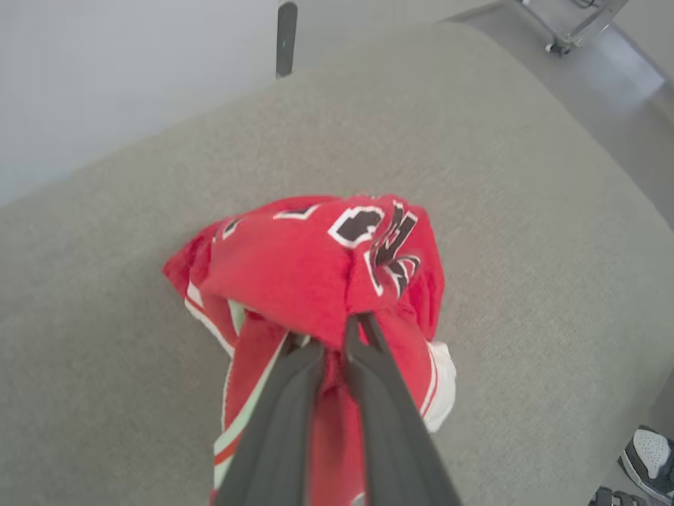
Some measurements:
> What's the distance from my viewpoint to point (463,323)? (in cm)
31.6cm.
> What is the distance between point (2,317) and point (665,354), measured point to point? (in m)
0.637m.
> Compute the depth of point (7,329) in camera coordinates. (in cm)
23.9cm.
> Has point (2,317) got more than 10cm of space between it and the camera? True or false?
True.
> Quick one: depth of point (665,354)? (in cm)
37.5cm.
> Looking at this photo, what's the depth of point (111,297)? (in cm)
26.2cm.
